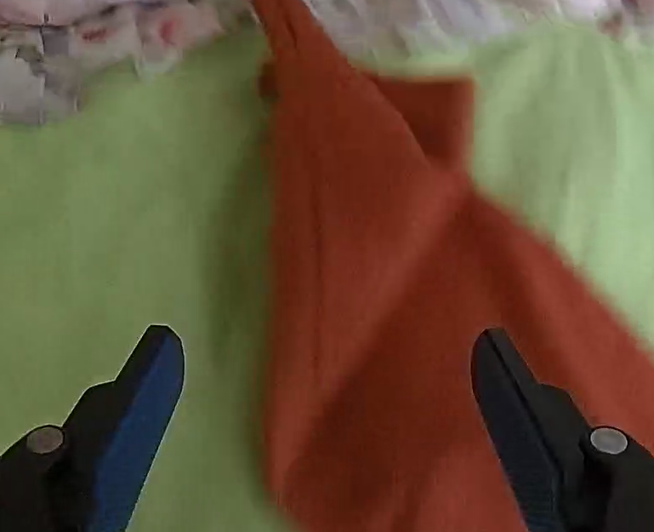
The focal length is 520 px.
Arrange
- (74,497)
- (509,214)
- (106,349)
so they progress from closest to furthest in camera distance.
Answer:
(74,497) → (106,349) → (509,214)

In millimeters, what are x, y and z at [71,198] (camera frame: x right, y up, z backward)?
(-90, 21, -169)

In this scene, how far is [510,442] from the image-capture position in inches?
3.48

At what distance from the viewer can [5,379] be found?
5.53 inches

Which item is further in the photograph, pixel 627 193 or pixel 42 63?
pixel 627 193

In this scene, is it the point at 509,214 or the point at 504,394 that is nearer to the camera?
the point at 504,394

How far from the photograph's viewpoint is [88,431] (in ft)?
0.259

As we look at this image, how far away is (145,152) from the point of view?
183mm

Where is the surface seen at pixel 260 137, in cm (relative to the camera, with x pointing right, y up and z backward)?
(-2.6, 5.0, -20.2)

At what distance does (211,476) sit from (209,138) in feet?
0.397

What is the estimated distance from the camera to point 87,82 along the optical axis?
0.591 ft

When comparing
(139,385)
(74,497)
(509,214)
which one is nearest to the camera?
(74,497)

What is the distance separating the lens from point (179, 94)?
19.5 centimetres

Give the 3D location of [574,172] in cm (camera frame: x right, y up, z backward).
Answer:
(12.0, 4.2, -23.3)

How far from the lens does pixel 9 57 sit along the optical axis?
163 millimetres

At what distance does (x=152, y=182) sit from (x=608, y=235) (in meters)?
0.203

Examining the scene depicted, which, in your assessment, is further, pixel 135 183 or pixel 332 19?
pixel 332 19

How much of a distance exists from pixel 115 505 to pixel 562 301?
185 millimetres

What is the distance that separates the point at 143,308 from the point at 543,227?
0.163 m

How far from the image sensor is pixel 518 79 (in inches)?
9.63

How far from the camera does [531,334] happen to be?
0.194 m

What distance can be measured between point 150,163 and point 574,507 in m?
0.169

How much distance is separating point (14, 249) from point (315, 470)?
0.123m
